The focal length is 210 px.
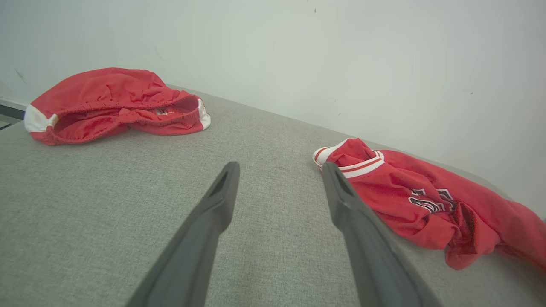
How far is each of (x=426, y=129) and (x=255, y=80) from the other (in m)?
0.604

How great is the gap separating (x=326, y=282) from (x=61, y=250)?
0.764 feet

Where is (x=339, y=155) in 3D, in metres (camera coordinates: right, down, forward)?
(0.093, -0.009, 0.290)

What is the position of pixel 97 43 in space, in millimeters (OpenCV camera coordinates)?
(-518, -350, 583)

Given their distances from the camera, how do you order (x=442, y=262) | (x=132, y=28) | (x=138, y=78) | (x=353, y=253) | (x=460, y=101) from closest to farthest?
1. (x=353, y=253)
2. (x=442, y=262)
3. (x=138, y=78)
4. (x=132, y=28)
5. (x=460, y=101)

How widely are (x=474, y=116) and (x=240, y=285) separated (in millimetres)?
903

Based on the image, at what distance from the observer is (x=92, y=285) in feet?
0.495

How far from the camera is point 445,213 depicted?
26.2cm

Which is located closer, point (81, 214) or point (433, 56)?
point (81, 214)

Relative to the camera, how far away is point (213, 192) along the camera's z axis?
0.292 feet

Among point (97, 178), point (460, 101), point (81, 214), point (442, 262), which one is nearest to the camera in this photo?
point (81, 214)

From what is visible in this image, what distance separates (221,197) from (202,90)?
0.647 m

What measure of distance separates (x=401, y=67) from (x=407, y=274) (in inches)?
28.21

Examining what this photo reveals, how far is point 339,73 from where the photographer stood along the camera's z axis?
0.617m

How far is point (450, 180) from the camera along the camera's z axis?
10.38 inches

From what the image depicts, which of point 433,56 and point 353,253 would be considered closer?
point 353,253

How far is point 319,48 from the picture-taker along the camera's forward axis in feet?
1.915

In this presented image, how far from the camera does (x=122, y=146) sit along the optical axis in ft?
0.844

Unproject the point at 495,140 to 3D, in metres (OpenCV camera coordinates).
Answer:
(0.807, -0.077, 0.712)

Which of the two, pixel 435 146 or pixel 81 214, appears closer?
pixel 81 214

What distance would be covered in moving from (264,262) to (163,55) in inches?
25.88

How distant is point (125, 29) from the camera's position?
564 millimetres

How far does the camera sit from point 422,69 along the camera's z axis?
603 mm
